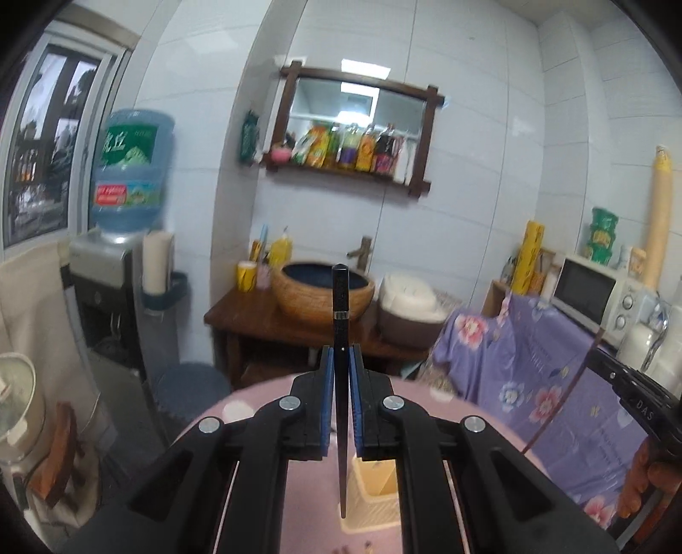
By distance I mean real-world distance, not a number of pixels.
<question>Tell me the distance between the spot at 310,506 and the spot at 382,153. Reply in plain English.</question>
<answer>Looks like 114.5 cm.</answer>
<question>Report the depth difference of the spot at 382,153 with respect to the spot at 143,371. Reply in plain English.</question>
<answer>Around 30.6 cm deeper.</answer>
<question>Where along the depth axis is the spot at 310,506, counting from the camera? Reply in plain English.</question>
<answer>About 30.3 cm from the camera.</answer>
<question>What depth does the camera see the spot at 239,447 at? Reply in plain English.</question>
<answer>Approximately 6.2 cm.</answer>
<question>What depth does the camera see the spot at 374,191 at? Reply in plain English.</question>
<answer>Roughly 113.7 cm.</answer>
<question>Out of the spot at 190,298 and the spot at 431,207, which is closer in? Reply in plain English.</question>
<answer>The spot at 190,298 is the nearer one.</answer>
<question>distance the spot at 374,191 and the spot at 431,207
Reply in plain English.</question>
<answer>Somewhere around 28.4 cm.</answer>
